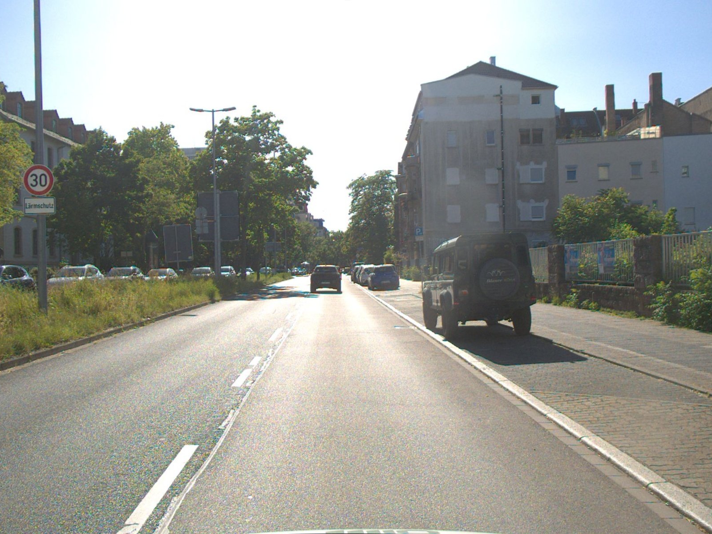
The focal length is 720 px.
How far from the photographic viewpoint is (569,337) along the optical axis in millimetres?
13770

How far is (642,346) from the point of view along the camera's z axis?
11827mm

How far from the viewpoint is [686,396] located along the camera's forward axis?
7.98m

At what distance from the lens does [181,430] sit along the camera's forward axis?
6608 mm

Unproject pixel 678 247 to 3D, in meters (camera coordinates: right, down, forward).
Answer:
(7.15, -0.41, 16.04)

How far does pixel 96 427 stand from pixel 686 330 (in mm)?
11325

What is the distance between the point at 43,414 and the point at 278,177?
134 ft

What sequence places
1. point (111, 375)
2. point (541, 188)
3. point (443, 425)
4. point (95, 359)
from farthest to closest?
1. point (541, 188)
2. point (95, 359)
3. point (111, 375)
4. point (443, 425)

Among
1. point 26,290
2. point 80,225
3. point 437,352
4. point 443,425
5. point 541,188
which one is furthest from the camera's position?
point 541,188

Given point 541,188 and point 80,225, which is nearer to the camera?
point 80,225

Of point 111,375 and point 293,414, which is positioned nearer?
point 293,414

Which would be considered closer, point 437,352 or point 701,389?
point 701,389

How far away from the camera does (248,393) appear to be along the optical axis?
8.53m

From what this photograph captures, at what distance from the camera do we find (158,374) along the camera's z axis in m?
9.99

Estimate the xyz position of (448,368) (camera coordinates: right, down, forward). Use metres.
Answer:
(1.38, 1.44, 10.79)

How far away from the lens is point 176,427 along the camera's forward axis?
21.9 feet

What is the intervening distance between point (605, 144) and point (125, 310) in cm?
6352

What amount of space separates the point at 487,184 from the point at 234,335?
6055 cm

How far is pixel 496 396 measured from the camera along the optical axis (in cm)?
853

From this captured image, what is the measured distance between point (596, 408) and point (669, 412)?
0.69 metres

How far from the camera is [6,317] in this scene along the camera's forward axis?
11957 millimetres

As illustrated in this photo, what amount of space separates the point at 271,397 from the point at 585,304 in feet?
48.6

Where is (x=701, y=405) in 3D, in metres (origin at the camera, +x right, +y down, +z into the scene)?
(3.47, 1.33, 7.28)
